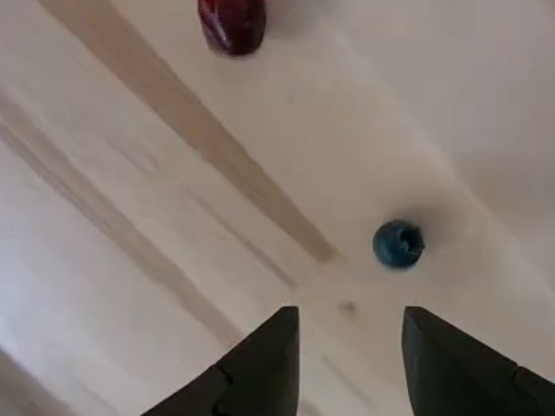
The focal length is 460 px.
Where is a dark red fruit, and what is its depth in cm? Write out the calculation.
Pixel: (223, 17)
Endpoints: (201, 22), (266, 22)
Apparent size = 266 − 201 = 65 px
Actual size ≈ 1.6 cm
Depth = focal length × actual size / apparent size = 460 × 1.6 / 65 = 11.3 cm
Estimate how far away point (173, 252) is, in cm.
15.2
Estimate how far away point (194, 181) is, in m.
0.14
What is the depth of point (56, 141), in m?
0.14
